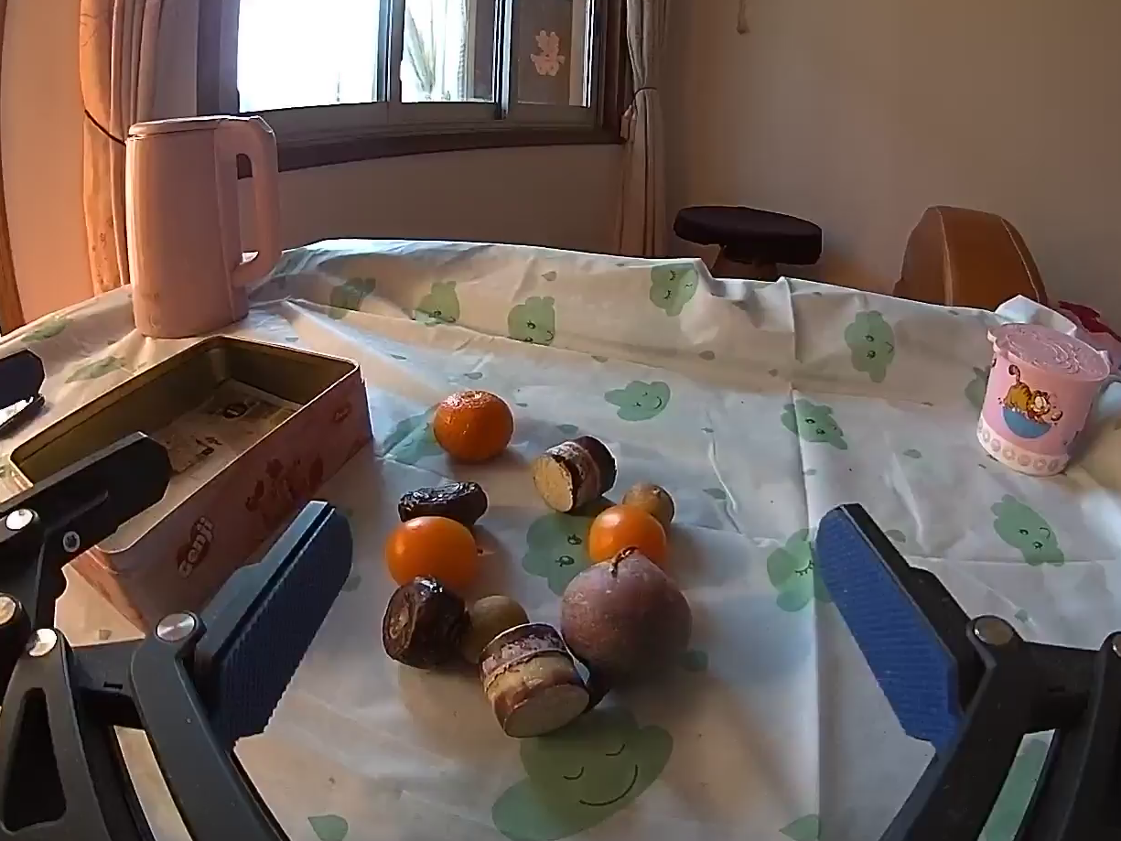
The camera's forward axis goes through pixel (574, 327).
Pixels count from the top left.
(1) x, y, z in cm of the pink kettle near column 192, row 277 relative to the camera (x right, y down, z forward)?
Solution: (-38.1, -6.5, 45.1)
(2) Please state where the pink cartoon cup is relative to the camera as three numbers (x, y, z) in cm, using axes x right, y down, z forward.
Solution: (30.4, 2.4, 27.6)
